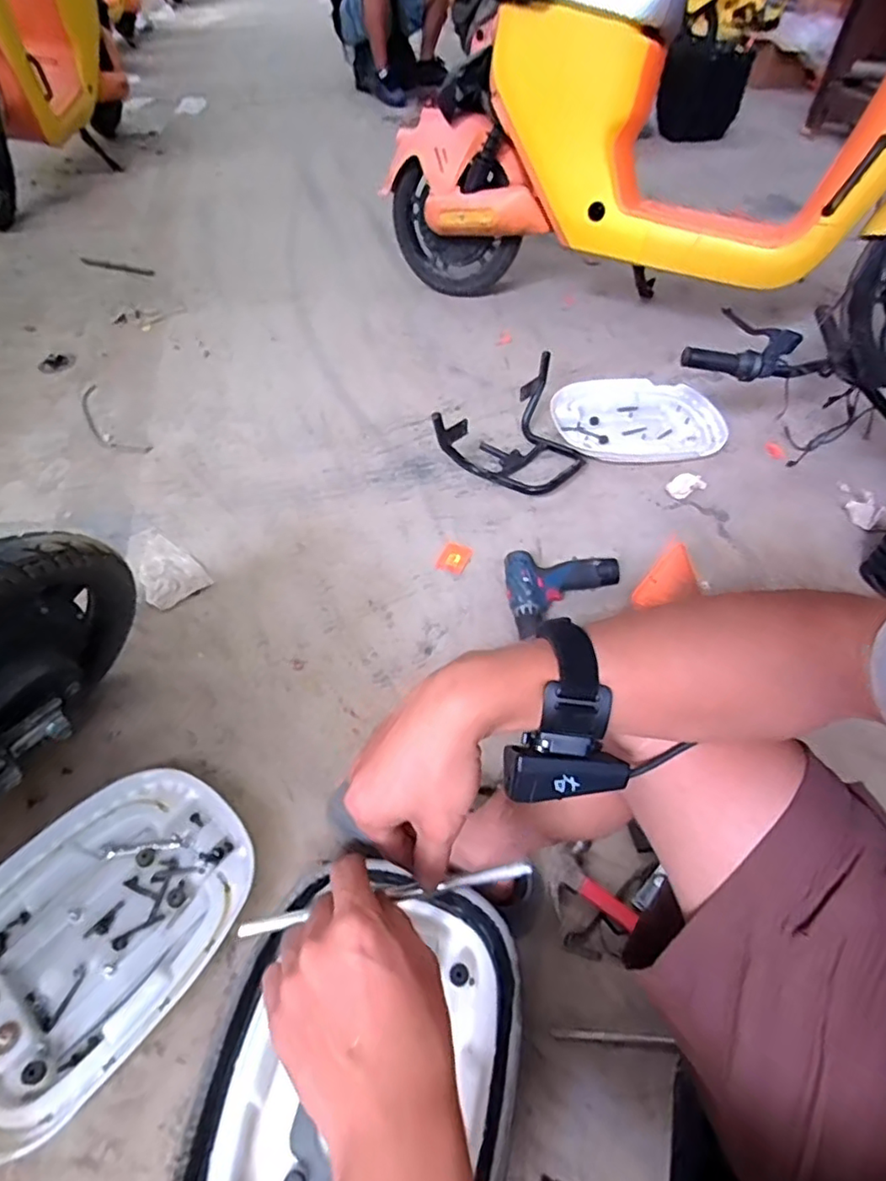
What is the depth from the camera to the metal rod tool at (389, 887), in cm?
36.9
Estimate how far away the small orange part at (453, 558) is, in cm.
104.6
